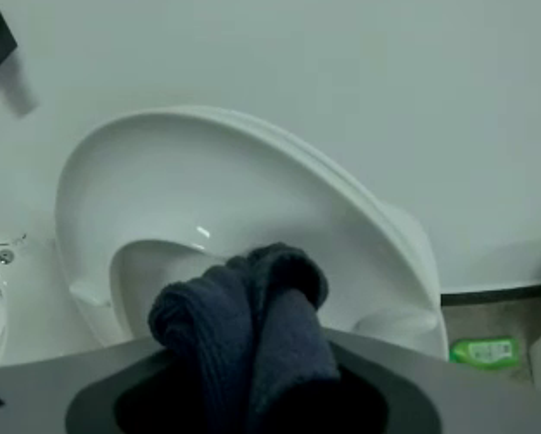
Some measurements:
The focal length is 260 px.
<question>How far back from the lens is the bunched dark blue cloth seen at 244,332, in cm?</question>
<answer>approximately 8.7 centimeters</answer>
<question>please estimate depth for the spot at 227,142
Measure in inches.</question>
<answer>approximately 4.5 inches</answer>
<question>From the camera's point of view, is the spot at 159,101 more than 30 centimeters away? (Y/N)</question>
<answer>Y</answer>
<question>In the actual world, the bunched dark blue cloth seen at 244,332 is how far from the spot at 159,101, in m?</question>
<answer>approximately 0.461 meters</answer>
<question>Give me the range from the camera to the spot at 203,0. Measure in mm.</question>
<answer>approximately 292 millimeters</answer>
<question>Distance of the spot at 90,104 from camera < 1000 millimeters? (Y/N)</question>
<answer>Y</answer>
